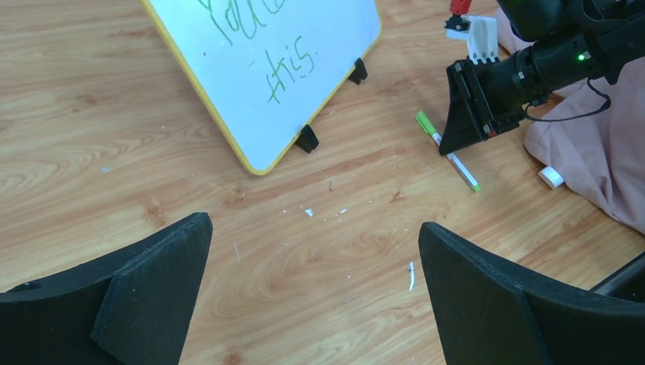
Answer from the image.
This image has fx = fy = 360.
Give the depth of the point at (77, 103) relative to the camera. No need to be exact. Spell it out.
Forty-three centimetres.
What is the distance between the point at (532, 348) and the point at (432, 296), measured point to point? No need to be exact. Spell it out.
Six centimetres.
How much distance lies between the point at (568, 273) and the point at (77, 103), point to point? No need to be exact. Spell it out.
Sixty-four centimetres.
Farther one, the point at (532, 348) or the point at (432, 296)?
The point at (432, 296).
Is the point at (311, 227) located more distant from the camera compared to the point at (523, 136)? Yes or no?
No.
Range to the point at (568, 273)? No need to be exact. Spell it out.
Forty-six centimetres.
